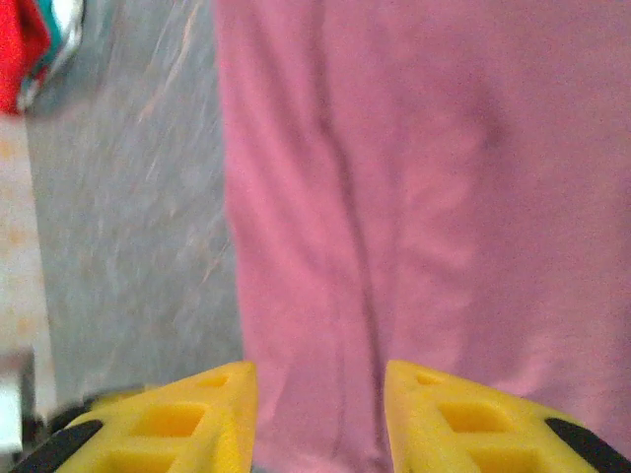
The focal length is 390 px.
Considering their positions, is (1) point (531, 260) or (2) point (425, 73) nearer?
(1) point (531, 260)

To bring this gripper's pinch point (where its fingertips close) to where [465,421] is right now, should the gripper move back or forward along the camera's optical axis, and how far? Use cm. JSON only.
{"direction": "back", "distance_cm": 2.2}

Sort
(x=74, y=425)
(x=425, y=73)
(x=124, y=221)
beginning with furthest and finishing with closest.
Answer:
(x=124, y=221), (x=425, y=73), (x=74, y=425)

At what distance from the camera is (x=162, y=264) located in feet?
1.148

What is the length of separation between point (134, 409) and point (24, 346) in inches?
27.14

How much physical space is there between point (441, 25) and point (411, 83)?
0.089ft

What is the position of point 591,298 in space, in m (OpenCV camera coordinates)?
(0.102, 0.024, 0.144)

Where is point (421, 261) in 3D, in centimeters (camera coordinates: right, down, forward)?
(4.9, 1.4, 18.5)

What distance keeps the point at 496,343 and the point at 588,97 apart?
0.103 m

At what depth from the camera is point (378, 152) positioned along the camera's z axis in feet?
0.651

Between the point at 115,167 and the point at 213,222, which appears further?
the point at 115,167

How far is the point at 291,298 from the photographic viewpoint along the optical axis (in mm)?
242

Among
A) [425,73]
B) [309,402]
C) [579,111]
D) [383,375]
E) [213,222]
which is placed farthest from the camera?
[213,222]

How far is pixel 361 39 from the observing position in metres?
0.201

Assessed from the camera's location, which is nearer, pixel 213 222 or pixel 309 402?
pixel 309 402

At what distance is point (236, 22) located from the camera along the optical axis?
0.865 ft

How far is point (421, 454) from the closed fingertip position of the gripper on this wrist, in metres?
0.035

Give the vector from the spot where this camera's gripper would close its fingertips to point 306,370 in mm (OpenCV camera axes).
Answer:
(-9, 50, 145)

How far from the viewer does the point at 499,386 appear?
0.541ft

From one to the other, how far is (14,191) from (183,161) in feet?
1.599

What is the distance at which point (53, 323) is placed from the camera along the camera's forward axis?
1.866 feet

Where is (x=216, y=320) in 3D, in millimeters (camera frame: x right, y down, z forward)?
(-81, 68, 301)

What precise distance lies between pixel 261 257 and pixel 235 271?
3.5 centimetres

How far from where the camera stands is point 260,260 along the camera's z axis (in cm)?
25.7

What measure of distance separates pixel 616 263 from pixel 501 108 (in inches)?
2.90

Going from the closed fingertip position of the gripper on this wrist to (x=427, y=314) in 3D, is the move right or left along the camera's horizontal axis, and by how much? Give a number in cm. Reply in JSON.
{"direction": "right", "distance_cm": 5.1}

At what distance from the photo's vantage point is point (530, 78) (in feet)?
0.499
